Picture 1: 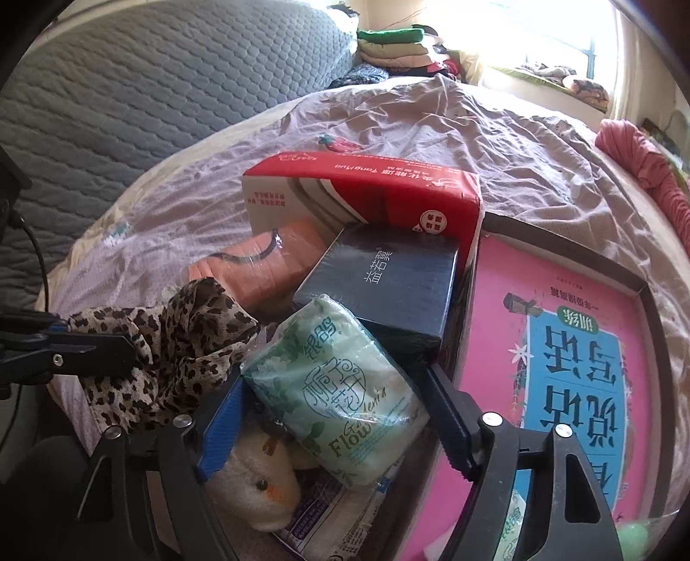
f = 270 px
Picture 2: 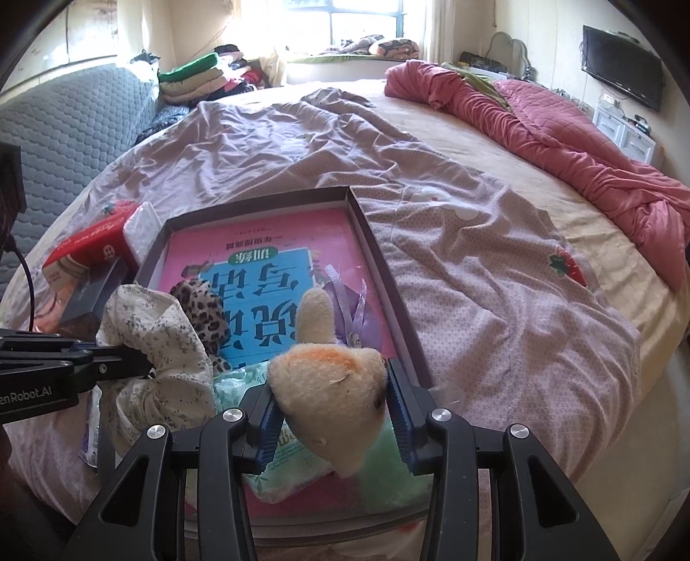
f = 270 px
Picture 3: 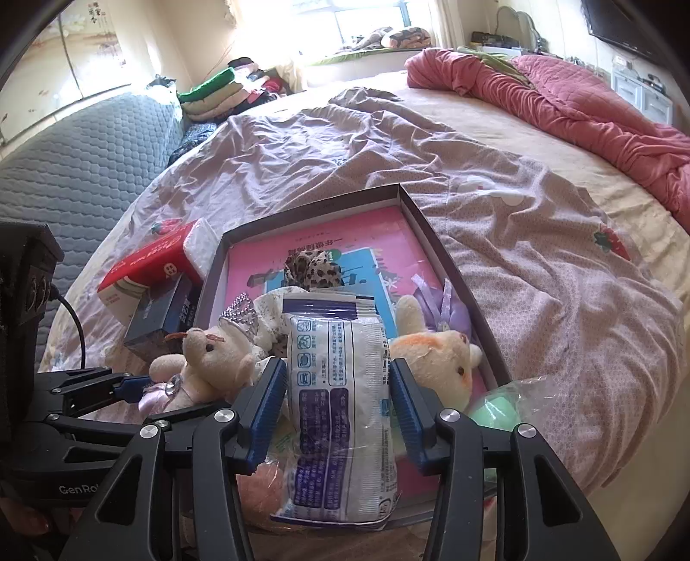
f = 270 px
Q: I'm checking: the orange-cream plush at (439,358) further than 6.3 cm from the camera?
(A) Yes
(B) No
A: A
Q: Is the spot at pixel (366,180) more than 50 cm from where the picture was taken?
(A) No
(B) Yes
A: A
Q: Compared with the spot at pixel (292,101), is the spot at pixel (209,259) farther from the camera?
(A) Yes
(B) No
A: B
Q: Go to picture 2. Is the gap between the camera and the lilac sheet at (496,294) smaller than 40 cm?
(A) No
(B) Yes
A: B
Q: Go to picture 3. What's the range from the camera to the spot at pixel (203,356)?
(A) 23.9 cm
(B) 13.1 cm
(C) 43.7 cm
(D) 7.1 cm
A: B
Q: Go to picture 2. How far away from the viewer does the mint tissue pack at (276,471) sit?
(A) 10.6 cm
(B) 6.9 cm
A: A
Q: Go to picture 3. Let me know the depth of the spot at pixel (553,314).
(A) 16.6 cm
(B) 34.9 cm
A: A
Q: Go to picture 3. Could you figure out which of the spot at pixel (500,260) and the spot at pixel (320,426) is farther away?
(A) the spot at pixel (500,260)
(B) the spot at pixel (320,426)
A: A
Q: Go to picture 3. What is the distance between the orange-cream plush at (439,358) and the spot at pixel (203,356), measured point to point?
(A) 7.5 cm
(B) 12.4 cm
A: B
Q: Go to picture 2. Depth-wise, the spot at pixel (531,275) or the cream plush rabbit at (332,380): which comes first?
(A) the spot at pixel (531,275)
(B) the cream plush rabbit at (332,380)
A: B
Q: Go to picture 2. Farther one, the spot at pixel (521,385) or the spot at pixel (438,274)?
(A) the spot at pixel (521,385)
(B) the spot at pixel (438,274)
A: B
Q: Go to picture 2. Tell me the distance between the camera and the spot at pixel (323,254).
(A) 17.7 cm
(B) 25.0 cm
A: B
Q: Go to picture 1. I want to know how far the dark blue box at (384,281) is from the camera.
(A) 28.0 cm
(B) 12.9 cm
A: B
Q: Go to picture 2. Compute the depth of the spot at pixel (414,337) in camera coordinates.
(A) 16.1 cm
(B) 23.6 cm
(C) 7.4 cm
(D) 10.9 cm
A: A
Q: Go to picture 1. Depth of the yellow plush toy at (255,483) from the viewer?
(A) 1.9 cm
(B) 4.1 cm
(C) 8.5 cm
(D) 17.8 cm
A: C
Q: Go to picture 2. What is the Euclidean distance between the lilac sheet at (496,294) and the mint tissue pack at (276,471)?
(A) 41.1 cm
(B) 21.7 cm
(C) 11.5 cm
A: B
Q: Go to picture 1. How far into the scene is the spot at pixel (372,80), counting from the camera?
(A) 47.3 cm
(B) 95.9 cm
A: B
